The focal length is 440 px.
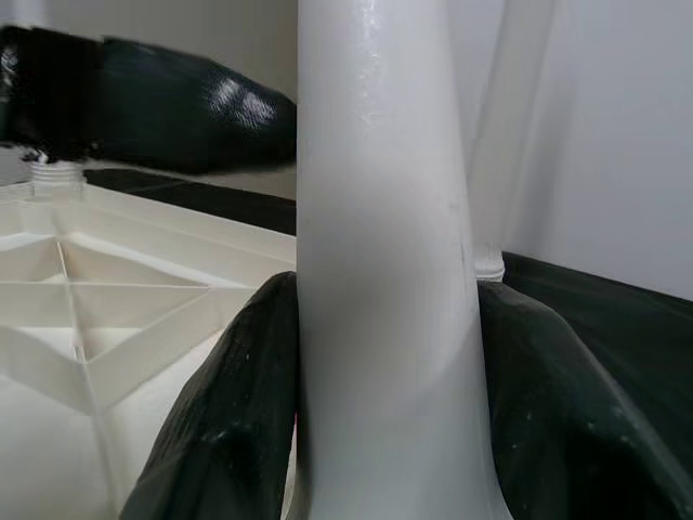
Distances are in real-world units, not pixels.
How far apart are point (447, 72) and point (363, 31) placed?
0.02 m

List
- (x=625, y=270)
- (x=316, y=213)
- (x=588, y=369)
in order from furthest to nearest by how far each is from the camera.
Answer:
(x=625, y=270) > (x=316, y=213) > (x=588, y=369)

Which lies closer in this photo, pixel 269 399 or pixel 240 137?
pixel 269 399

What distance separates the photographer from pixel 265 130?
4.18 inches

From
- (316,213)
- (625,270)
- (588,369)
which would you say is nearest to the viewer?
(588,369)

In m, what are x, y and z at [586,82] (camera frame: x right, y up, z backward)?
(0.264, 0.183, -0.479)

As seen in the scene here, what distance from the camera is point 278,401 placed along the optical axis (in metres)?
0.07

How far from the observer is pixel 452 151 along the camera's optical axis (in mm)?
84

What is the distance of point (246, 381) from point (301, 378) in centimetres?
1.9

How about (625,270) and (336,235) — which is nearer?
(336,235)

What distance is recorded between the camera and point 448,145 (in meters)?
0.08

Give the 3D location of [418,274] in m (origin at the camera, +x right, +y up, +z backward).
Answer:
(0.012, -0.004, -0.074)

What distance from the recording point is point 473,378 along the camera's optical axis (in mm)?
74

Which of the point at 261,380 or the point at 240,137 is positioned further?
the point at 240,137

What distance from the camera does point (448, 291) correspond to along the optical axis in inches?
2.95

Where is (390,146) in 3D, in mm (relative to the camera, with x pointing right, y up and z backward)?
(8, 19, -79)

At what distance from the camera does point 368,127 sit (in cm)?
8.0

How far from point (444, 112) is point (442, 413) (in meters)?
0.06

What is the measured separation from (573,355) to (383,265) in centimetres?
3.1

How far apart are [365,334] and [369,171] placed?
0.03 m

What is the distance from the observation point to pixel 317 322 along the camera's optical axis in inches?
3.07

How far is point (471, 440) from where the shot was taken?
0.233ft
